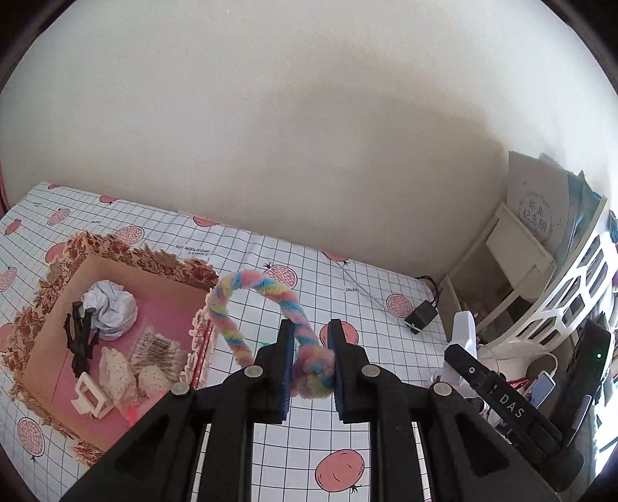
**Question:** From the spot at (374, 185), how far is the spot at (383, 80) (meters)? Round it. Digits only.
**Answer:** 0.23

**Question:** How far from the camera would you say the spot at (374, 185) is (meters)? Round it. Digits only.
**Answer:** 0.47

**Question:** depth of the spot at (231, 170)
(in meters) Round it. Digits only.
**Answer:** 0.46

**Question:** Depth reading at the spot at (383, 80) (meters)? Round it. Digits only.
**Answer:** 0.32

**Question:** Estimate depth: the spot at (157, 153). (in meters) Round it. Digits only.
**Answer:** 0.42

**Question:** Which is closest to the camera between the spot at (361, 206) and the spot at (139, 412)?
**Answer:** spot at (139, 412)

**Question:** From where this photo was taken, how far away is the spot at (204, 328) (meters)? Round it. Digits only.
**Answer:** 0.21

